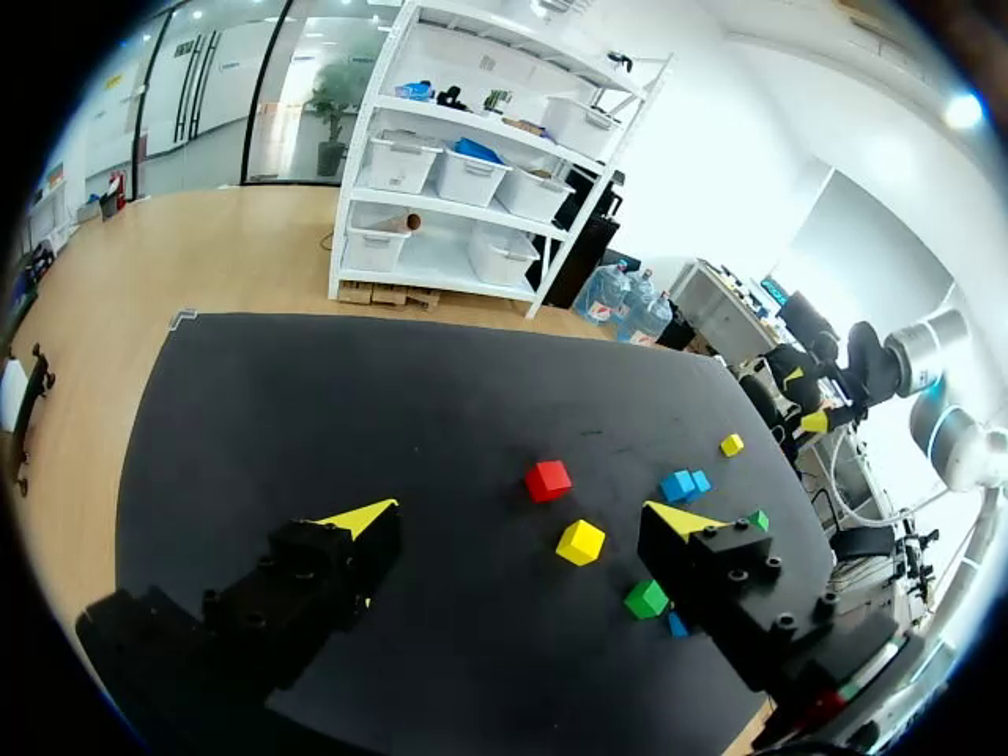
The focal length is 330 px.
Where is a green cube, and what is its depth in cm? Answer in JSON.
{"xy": [646, 599], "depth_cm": 24.5}
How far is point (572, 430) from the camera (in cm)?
39.8
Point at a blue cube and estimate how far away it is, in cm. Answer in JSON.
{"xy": [678, 487], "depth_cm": 37.0}
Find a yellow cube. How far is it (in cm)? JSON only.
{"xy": [583, 539], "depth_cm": 26.9}
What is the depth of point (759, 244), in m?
2.30
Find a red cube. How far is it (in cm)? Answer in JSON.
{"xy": [547, 481], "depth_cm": 29.8}
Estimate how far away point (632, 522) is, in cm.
33.8
